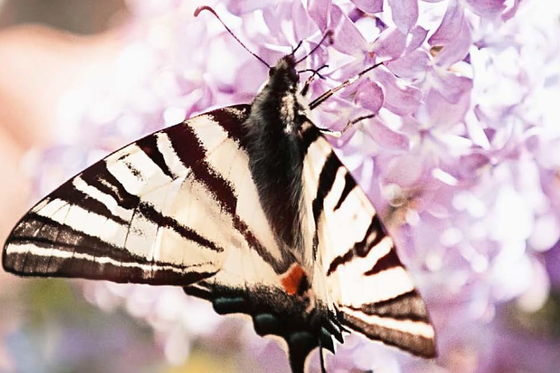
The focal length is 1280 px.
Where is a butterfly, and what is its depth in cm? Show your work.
Location: (239, 230)
Opposite edges: (67, 182), (418, 291)
Apparent span = √((418 - 67)² + (291 - 182)²) = 368 px
Real span ≈ 4.9 cm
Depth = focal length × real span / apparent span = 1280 × 4.9 / 368 = 17.0 cm
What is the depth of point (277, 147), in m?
0.17
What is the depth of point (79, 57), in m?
0.26
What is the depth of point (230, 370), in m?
0.23
